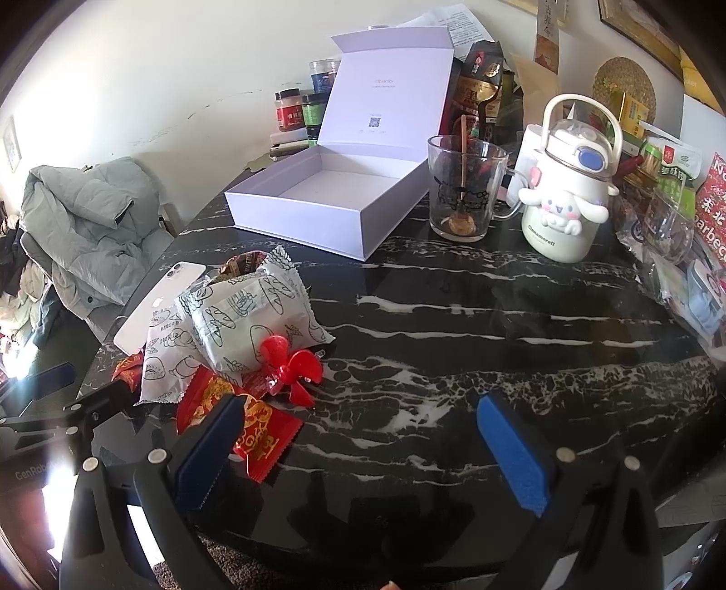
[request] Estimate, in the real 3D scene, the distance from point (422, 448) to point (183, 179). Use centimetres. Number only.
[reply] 99.2
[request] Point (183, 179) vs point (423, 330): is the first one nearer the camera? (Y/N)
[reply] N
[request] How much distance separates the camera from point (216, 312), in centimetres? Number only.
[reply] 18.3
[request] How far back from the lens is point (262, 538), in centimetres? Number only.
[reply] 12.6
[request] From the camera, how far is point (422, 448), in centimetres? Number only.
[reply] 16.3
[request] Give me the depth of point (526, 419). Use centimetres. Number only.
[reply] 16.5
